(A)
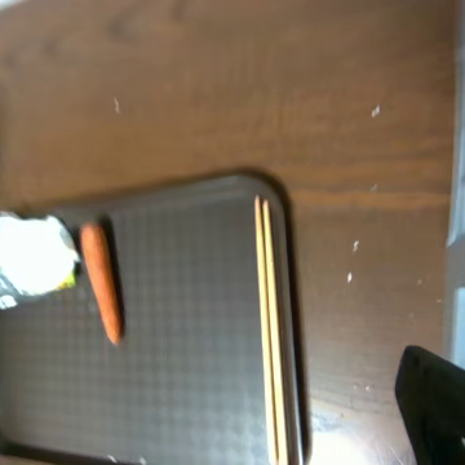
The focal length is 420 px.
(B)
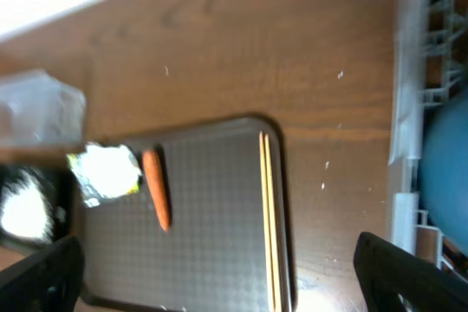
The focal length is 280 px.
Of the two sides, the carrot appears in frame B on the left.
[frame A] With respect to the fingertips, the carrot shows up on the left side of the frame.
